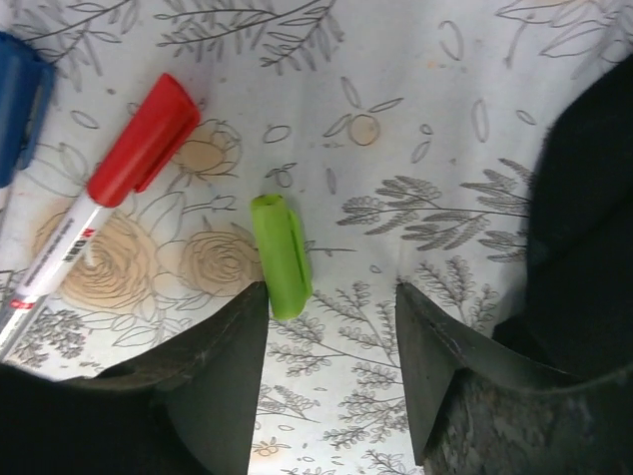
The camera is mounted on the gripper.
Q1. Which horizontal direction in the frame leads the lime-green pen cap seen at 279,236 to the blue pen cap seen at 17,85?
A1. Left

Q2. Which lateral direction should the end effector move to get clear of the red cap seen at 167,116?
A2. Right

Q3. To drag the red cap seen at 167,116 across to the lime-green pen cap seen at 279,236, does it go up or down in the image?
A3. Down

Q4. To reach the lime-green pen cap seen at 279,236, which vertical direction in the picture must the blue pen cap seen at 17,85 travel?
A4. Down

Q5. do the fingertips overshoot the blue pen cap seen at 17,85 when the gripper goes 29 millimeters forward? (yes/no)
A5. Yes

